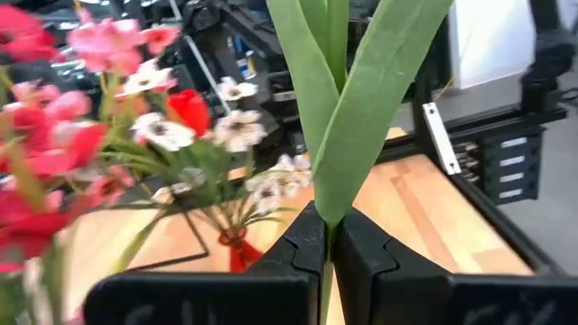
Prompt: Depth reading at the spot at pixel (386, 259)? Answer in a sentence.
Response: That's 6.3 cm.

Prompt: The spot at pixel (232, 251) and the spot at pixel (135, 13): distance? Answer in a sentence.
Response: It comes to 91.1 cm.

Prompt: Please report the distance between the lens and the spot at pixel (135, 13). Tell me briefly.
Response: Estimated at 94.0 cm.

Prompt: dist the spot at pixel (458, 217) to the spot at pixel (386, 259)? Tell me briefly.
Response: About 47.0 cm.

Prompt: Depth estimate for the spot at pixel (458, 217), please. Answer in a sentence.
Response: I'd estimate 46.0 cm.

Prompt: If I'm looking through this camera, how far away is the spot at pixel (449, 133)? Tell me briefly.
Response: 66.4 cm from the camera.

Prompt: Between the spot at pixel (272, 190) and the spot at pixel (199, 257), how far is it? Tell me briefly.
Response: Around 35.6 cm.

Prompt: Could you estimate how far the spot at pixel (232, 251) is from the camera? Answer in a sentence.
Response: The camera is 42.0 cm from the spot at pixel (232, 251).

